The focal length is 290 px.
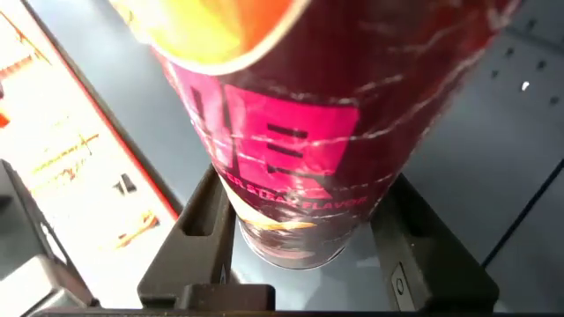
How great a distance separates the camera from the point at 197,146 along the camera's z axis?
280 mm

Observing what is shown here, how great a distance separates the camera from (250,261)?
0.723ft

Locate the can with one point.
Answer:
(300,132)

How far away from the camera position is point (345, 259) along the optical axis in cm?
21.3
